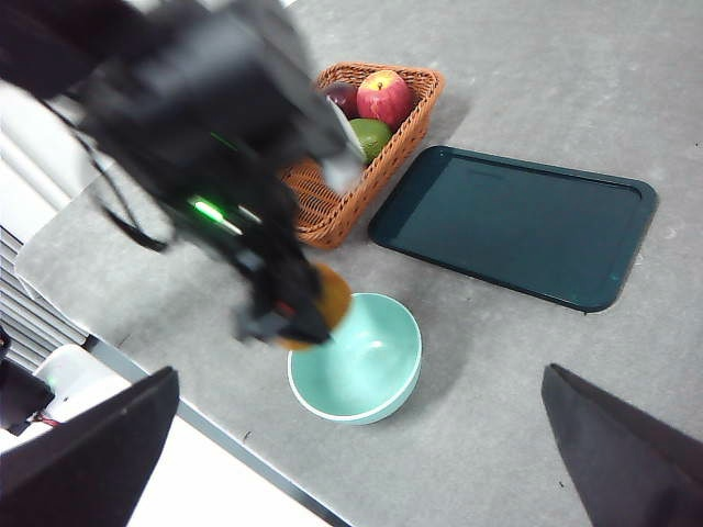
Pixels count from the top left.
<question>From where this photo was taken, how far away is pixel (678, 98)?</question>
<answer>56.4 centimeters</answer>
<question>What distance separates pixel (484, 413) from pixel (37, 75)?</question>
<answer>38.3 centimeters</answer>
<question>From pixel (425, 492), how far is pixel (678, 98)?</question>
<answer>51.1 centimeters</answer>
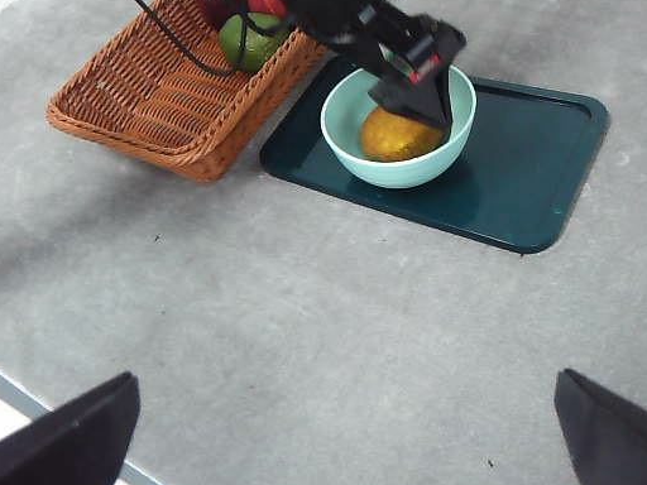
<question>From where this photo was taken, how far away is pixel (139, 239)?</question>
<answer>49.8 centimeters</answer>
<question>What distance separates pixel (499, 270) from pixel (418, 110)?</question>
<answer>13.0 centimeters</answer>
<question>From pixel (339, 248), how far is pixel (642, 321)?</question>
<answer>21.7 centimeters</answer>
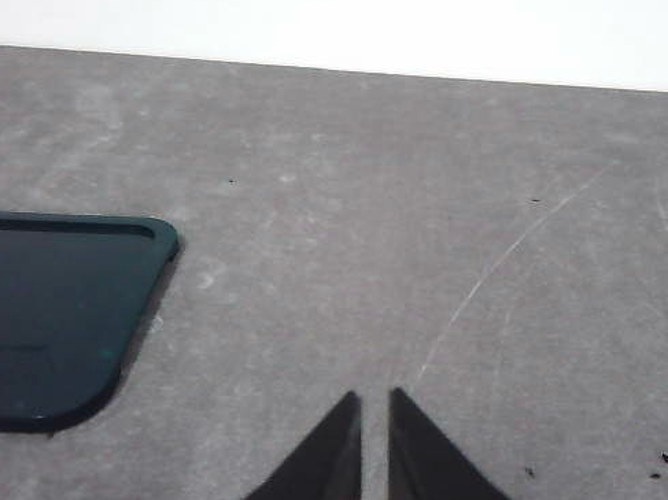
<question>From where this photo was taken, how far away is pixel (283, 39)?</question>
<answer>67.8 centimeters</answer>
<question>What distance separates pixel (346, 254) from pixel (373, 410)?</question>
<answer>12.8 centimeters</answer>
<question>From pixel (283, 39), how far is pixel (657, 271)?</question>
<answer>46.3 centimeters</answer>
